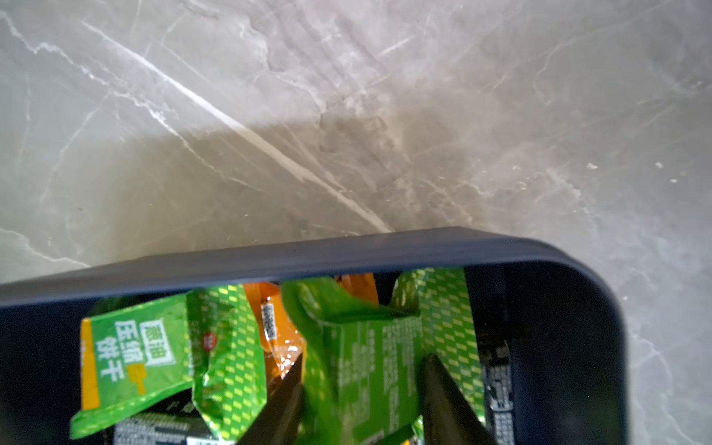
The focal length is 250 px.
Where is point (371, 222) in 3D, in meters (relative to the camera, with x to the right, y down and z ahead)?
(0.006, 0.000, 0.118)

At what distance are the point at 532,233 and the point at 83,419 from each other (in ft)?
0.627

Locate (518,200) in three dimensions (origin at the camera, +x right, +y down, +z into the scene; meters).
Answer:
(0.073, -0.010, 0.115)

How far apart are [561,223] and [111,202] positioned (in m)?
0.214

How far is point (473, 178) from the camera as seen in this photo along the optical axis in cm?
11.6

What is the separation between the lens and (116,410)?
3.57 inches

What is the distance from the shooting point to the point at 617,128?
0.113 m

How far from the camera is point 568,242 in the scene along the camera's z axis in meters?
0.115

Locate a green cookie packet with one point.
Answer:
(365, 332)

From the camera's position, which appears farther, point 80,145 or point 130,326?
point 80,145

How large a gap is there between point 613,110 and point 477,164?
0.211 ft

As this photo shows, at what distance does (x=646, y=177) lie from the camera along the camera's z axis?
0.113 metres

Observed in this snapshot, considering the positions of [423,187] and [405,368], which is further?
[423,187]

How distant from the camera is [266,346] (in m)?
0.098

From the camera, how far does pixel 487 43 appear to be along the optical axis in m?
0.113

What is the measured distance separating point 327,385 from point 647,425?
16.2cm

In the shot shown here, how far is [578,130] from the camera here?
113 millimetres
